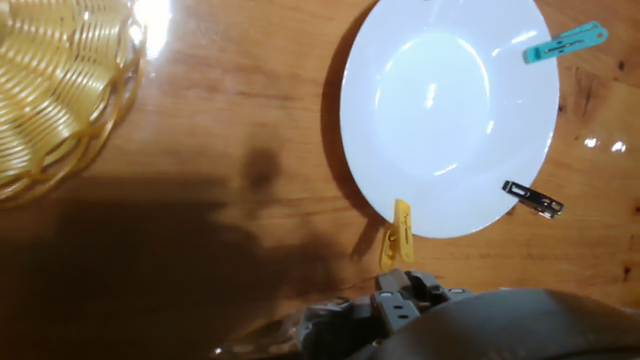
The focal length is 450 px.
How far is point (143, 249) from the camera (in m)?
0.302
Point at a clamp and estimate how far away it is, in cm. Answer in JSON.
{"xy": [397, 233], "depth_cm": 32.5}
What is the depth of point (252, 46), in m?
0.307
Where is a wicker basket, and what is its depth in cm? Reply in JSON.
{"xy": [55, 85], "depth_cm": 25.2}
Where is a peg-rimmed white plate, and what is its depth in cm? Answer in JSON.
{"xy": [451, 114], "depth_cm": 37.5}
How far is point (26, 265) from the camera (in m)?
0.275
